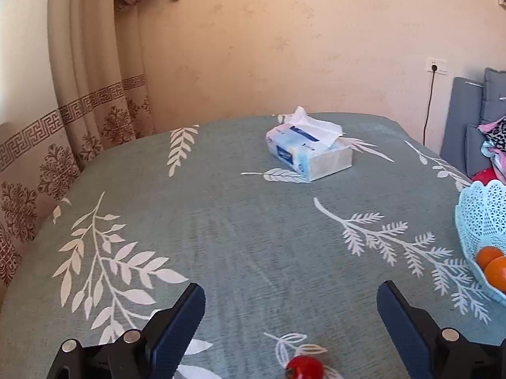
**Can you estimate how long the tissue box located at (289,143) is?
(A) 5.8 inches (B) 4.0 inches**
(A) 5.8 inches

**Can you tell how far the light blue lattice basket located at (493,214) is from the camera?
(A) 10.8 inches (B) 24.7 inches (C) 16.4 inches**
(A) 10.8 inches

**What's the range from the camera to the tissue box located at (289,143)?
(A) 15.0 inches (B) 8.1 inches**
(A) 15.0 inches

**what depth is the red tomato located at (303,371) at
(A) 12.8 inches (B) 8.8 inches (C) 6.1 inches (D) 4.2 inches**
(C) 6.1 inches

